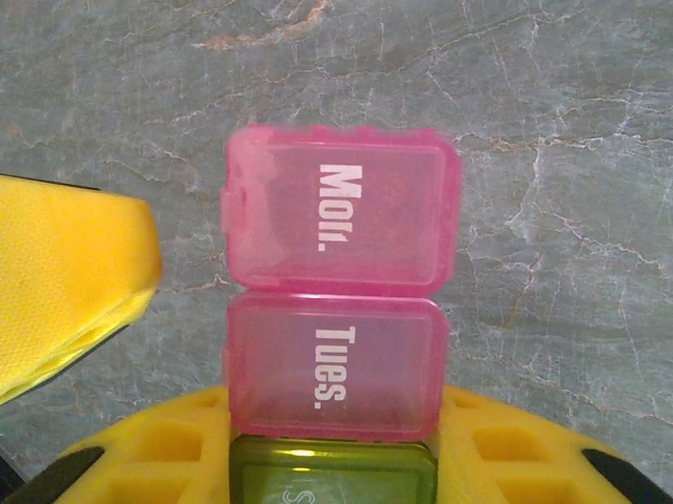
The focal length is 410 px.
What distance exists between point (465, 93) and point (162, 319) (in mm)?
249

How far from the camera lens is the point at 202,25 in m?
0.29

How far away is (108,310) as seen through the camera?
80 millimetres

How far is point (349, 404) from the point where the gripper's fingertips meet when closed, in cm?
2.0

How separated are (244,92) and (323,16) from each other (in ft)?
0.23

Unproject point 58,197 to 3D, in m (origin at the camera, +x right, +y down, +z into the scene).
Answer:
(-0.054, -0.010, 0.078)

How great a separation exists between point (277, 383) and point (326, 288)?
20mm

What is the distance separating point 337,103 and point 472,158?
87mm

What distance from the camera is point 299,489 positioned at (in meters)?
0.07

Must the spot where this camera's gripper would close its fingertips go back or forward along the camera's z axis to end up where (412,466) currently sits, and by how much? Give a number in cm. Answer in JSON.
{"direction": "back", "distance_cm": 1.9}

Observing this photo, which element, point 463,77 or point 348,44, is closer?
point 463,77

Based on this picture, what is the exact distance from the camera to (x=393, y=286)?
7.1 cm

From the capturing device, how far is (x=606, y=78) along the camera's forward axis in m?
0.19

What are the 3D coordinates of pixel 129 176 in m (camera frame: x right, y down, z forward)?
(-0.162, -0.055, 0.314)

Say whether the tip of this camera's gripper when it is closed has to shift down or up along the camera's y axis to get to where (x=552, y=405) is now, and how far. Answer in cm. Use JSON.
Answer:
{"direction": "down", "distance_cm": 3.9}

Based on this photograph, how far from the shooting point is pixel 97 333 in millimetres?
91

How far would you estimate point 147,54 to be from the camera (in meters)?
0.31

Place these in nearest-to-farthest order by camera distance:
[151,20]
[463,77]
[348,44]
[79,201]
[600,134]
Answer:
[79,201] < [600,134] < [463,77] < [348,44] < [151,20]

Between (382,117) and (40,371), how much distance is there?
7.74 inches

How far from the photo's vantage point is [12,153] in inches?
14.97

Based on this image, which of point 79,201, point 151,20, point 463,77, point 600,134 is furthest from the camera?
point 151,20

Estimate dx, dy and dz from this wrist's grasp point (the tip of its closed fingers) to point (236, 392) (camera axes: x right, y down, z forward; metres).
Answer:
(-0.020, -0.009, -0.018)

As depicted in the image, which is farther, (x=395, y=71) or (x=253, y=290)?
(x=395, y=71)

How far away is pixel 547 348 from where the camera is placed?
0.20 metres

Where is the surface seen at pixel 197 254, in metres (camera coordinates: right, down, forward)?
(-0.100, 0.004, 0.284)

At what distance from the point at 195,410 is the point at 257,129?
0.05 m

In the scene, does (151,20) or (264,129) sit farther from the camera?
(151,20)
